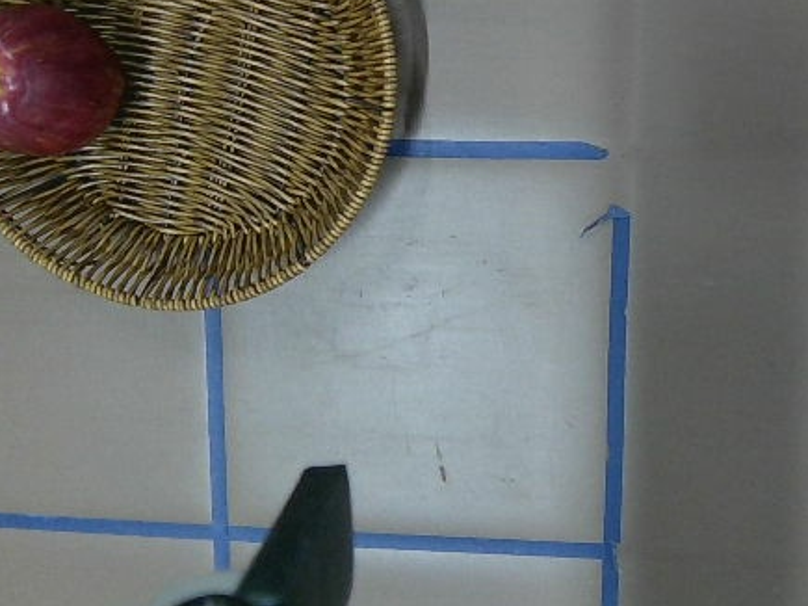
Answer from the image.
- the apple located at 26,79 offset from gripper (L/R): 0.262 meters to the left.
- the apple located at 26,79 distance to camera: 0.416 meters.
- Vertical direction from the gripper axis to the apple located at 26,79 in wrist view: Up.
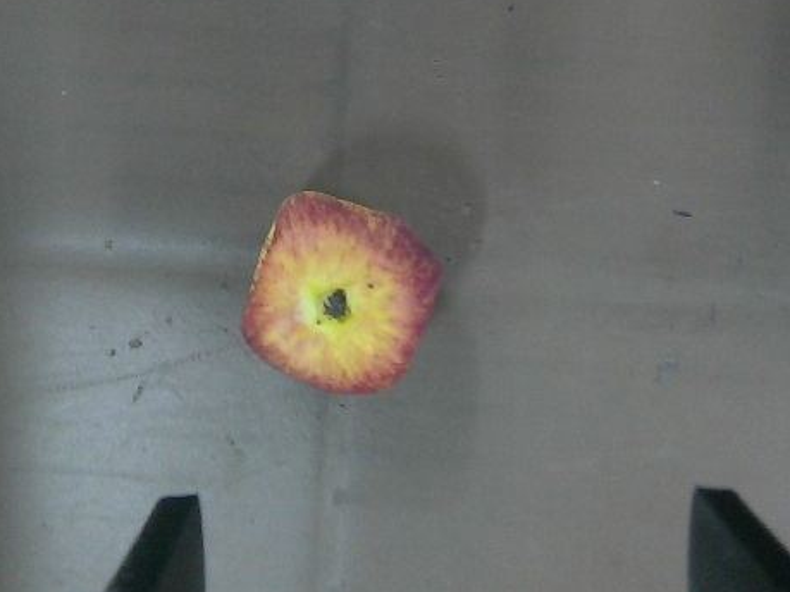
- the apple located at 346,283 offset from gripper (L/R): 0.024 meters to the left.
- the apple located at 346,283 distance to camera: 0.247 meters.
- Vertical direction from the gripper axis to the apple located at 346,283 in wrist view: Up.
